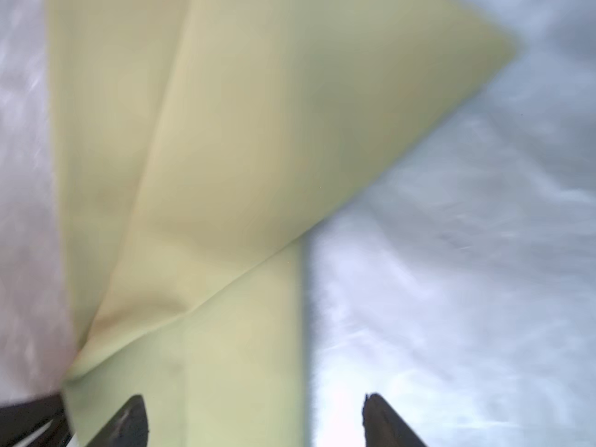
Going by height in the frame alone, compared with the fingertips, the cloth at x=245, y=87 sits higher.
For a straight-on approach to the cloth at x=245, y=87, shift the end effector 0.9 cm to the left and 7.8 cm up.
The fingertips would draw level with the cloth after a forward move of 16.1 cm.
